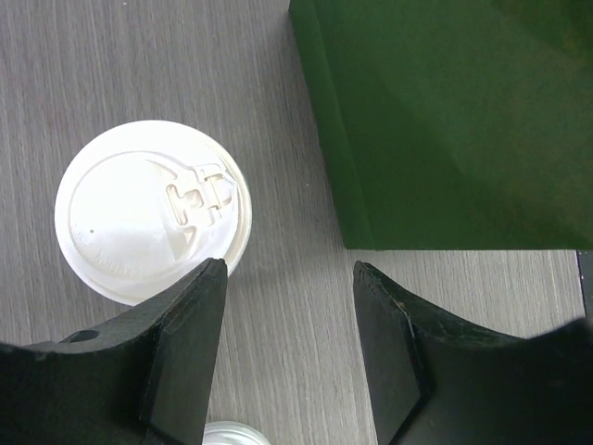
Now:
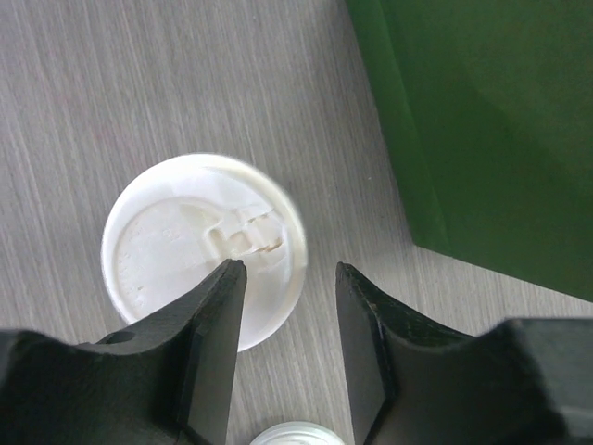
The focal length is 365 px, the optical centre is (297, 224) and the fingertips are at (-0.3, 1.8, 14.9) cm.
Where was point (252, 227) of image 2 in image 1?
[207, 185]
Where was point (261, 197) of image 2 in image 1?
[218, 159]
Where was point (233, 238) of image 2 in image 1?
[189, 195]
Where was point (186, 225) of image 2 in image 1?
[145, 178]
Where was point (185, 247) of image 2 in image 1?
[142, 198]
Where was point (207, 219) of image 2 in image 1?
[165, 175]
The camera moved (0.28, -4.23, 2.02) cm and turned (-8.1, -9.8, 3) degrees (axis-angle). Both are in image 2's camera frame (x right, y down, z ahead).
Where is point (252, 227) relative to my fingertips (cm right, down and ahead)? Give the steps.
In image 1: (207, 185)
Lens distortion: small
Corrected for the turn = (207, 185) rotated by (8.1, 9.8, -3) degrees = (267, 137)
Shift in y = 137 - 227 = -90 px
Pixels from centre = 137 - 224 = -87 px
Depth = (focal length * move down - pixels from centre * move ahead) / shift = (365 * (-4.23) - (-87) * 2.02) / (-90) = (-1543.95 - (-175.74)) / (-90) = -1368.21 / (-90) = 15.2 cm
Right of the camera = (x - centre x) * depth / focal length = (252 - 297) * 15.2 / 365 = -1.9 cm
Down from the camera = (y - centre y) * depth / focal length = (227 - 224) * 15.2 / 365 = 0.1 cm
From the fingertips = (right, down, depth) - fingertips = (-1.9, 0.1, 15.2) - (-0.3, 1.8, 14.9) = (-1.6, -1.7, 0.3) cm
Between the fingers? maybe
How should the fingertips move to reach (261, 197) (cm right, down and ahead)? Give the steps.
In image 1: (218, 159)
Lens distortion: small
Corrected for the turn = (218, 159) rotated by (8.1, 9.8, -3) degrees = (275, 109)
Shift in y = 109 - 197 = -88 px
Pixels from centre = 109 - 224 = -115 px
Depth = (focal length * move down - pixels from centre * move ahead) / shift = (365 * (-4.23) - (-115) * 2.02) / (-88) = (-1543.95 - (-232.3)) / (-88) = -1311.65 / (-88) = 14.9 cm
Right of the camera = (x - centre x) * depth / focal length = (261 - 297) * 14.9 / 365 = -1.5 cm
Down from the camera = (y - centre y) * depth / focal length = (197 - 224) * 14.9 / 365 = -1.1 cm
From the fingertips = (right, down, depth) - fingertips = (-1.5, -1.1, 14.9) - (-0.3, 1.8, 14.9) = (-1.2, -2.9, 0.0) cm
Between the fingers? no
